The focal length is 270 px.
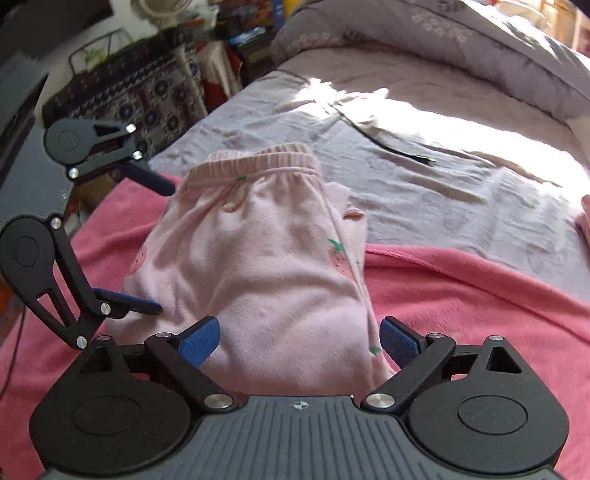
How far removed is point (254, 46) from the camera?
1247 mm

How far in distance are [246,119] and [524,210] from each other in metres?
0.407

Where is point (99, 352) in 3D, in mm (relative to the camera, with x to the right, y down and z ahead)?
(-65, 33, 66)

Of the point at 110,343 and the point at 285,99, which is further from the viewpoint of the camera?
the point at 285,99

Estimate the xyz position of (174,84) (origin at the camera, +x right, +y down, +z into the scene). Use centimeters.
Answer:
(-58.7, -77.1, 100.0)

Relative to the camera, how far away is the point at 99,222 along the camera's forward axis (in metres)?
0.273

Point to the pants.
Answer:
(257, 266)

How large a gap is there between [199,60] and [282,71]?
0.945m

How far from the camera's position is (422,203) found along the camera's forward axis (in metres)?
0.262

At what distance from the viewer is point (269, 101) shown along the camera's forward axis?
0.419 meters

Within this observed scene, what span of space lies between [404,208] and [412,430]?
0.800 feet

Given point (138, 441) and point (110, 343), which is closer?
point (138, 441)

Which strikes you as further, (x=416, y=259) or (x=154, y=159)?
(x=154, y=159)

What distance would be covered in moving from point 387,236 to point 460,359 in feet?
0.574

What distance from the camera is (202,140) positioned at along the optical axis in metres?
0.362

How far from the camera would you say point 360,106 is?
1.256ft

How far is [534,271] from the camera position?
198 millimetres

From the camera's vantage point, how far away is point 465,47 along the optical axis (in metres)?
0.416
